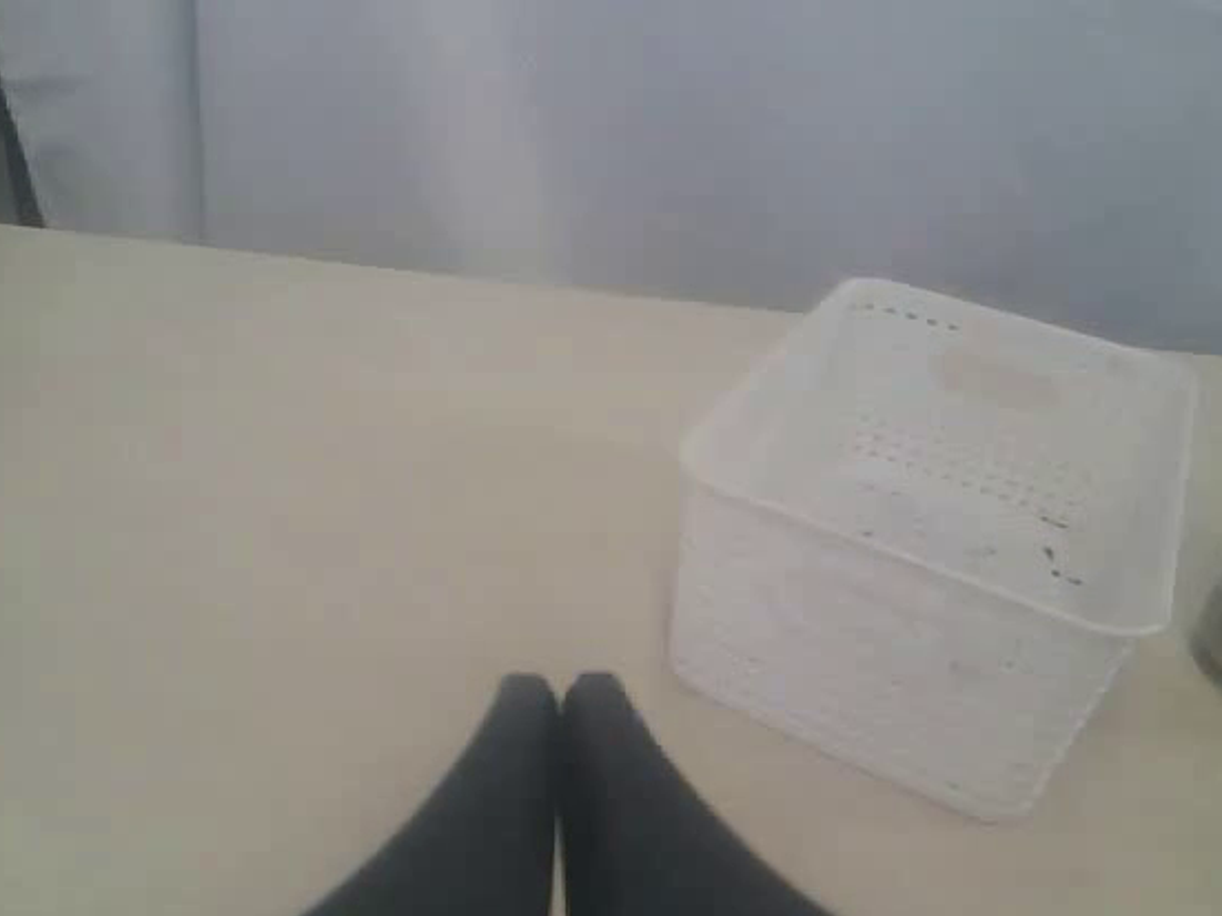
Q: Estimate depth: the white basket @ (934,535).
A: 476 mm
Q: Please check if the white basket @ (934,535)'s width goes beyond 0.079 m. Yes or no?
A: Yes
